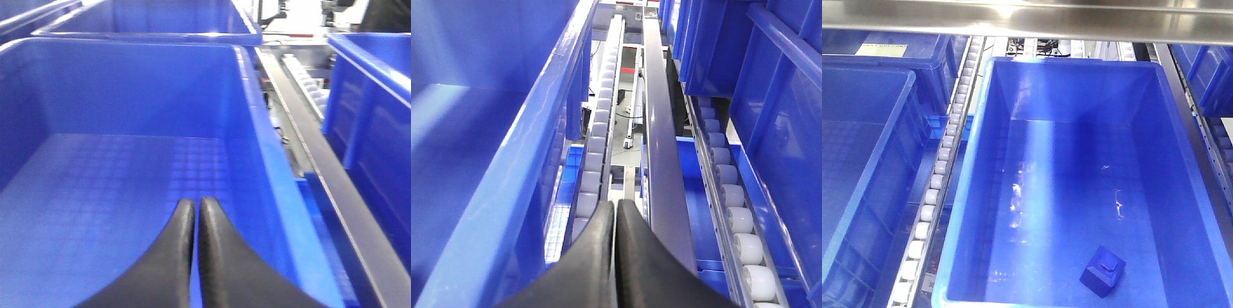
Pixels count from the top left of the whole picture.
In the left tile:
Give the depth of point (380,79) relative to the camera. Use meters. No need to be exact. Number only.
0.35
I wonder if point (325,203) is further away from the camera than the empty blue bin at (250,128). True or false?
True
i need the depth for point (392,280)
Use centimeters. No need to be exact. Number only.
28
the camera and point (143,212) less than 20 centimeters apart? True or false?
False
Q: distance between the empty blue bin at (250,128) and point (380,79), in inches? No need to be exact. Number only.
7
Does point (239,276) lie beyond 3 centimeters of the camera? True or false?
True
